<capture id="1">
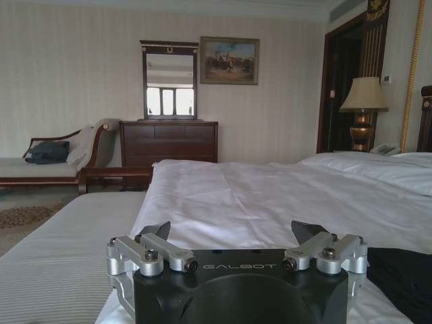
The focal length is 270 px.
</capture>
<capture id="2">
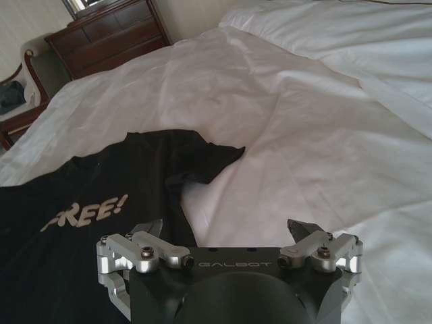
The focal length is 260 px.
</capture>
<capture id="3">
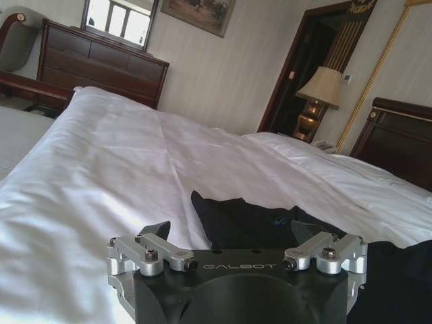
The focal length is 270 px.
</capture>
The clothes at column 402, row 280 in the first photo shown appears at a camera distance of 47 centimetres.
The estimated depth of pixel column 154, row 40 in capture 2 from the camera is 275 centimetres.
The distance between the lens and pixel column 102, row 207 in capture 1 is 135 centimetres.
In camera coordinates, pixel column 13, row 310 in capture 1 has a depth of 63 centimetres.
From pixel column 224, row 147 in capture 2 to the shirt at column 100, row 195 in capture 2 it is 27 centimetres.
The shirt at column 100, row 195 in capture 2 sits 54 centimetres from the camera.
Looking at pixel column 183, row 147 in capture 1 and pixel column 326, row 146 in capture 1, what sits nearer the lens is pixel column 183, row 147 in capture 1.
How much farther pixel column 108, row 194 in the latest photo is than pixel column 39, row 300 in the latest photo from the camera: 22 centimetres.
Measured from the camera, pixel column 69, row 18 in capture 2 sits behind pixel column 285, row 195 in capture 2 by 257 centimetres.
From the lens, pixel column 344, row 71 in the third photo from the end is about 362 centimetres away.
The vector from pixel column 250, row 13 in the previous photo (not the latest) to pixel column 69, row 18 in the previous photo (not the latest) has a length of 274 centimetres.
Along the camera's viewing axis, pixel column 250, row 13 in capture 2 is 111 centimetres out.
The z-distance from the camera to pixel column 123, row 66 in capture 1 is 338 centimetres.
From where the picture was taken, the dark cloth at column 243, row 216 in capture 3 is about 58 centimetres away.
